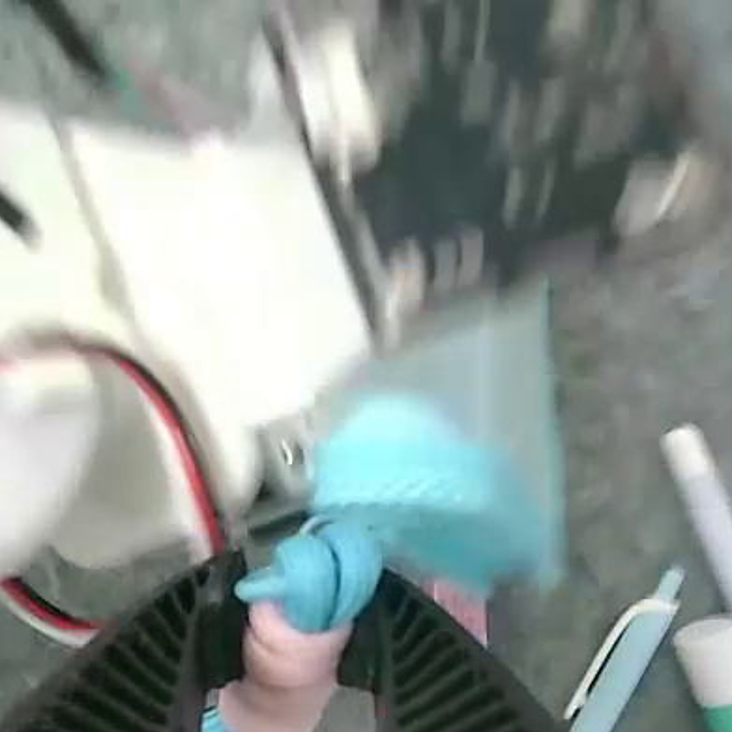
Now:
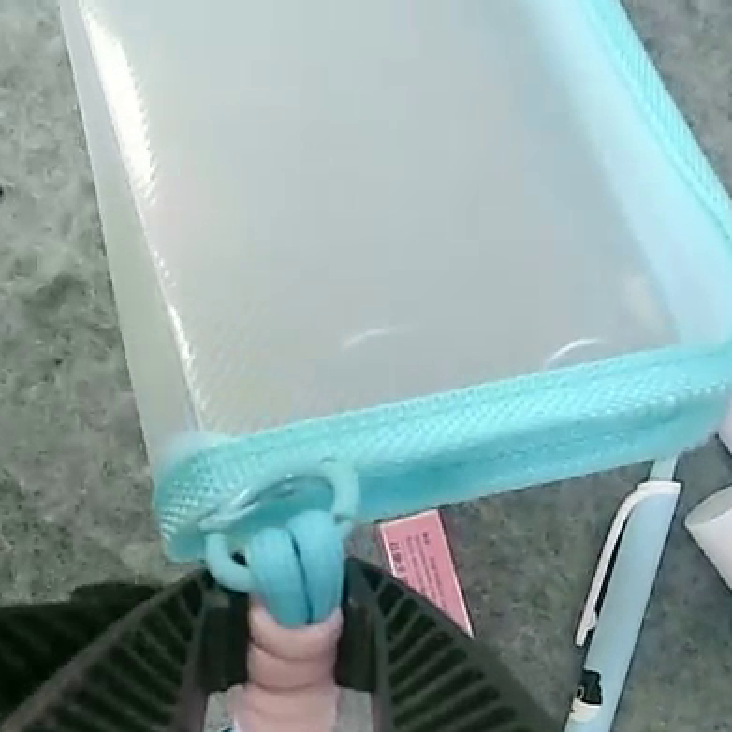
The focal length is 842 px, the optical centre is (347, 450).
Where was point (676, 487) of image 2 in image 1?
[674, 608]
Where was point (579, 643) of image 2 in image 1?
[566, 717]
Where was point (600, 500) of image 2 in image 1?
[608, 604]
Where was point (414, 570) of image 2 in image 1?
hidden
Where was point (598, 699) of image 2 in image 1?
out of view
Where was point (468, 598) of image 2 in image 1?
hidden
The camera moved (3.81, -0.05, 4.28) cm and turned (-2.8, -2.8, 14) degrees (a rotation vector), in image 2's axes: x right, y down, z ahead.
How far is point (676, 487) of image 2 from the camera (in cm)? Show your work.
Match in image 1: (674, 608)
Lens distortion: small
With the camera's turn undone = (674, 608) rotated by (2.8, 2.8, -14) degrees = (744, 479)
Parallax in x = 744 - 676 = 68 px
Pixels from centre = 744 - 347 = 397 px
Depth = (focal length · move right - pixels from centre · move ahead) / parallax = (842 · 3.81 - 397 · 4.28) / 68 = (3208.02 - 1699.16) / 68 = 1508.86 / 68 = 22.2 cm
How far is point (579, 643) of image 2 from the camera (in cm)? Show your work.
Match in image 1: (566, 717)
Lens distortion: small
With the camera's turn undone = (566, 717) rotated by (2.8, 2.8, -14) degrees = (661, 611)
Parallax in x = 661 - 579 = 82 px
Pixels from centre = 661 - 347 = 314 px
Depth = (focal length · move right - pixels from centre · move ahead) / parallax = (842 · 3.81 - 314 · 4.28) / 82 = (3208.02 - 1343.92) / 82 = 1864.1 / 82 = 22.7 cm
